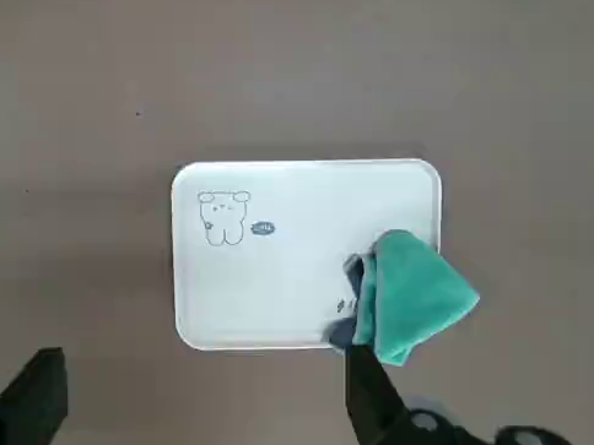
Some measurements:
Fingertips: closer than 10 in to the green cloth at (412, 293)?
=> No.
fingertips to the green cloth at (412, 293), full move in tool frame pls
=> Right by 7.9 in, down by 4.3 in and forward by 13.9 in.
